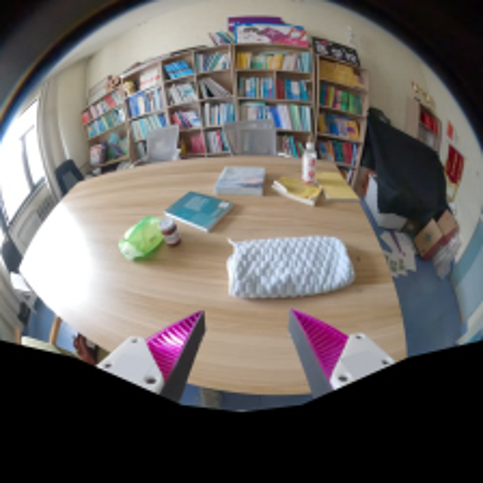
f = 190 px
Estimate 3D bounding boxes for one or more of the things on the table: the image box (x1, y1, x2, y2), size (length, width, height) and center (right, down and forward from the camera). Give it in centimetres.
white quilted pouch: [226, 237, 356, 298]; [35.5, 18.5, 5.0]; [14.0, 6.9, 51.4] cm

